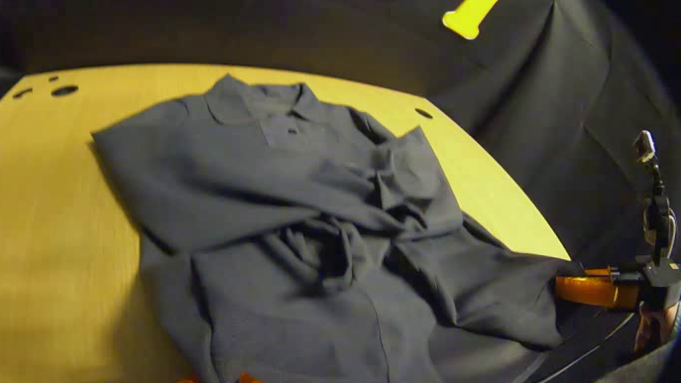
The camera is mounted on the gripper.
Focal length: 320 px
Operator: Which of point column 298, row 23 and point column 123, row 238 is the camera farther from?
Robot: Point column 298, row 23
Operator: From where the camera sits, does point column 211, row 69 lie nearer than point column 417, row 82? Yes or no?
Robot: Yes
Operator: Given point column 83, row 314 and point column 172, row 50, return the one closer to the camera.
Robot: Point column 83, row 314
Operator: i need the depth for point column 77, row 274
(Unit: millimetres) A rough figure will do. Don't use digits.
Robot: One hundred ninety-two millimetres
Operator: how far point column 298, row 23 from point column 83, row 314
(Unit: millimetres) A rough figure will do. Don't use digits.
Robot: Six hundred eighty-nine millimetres
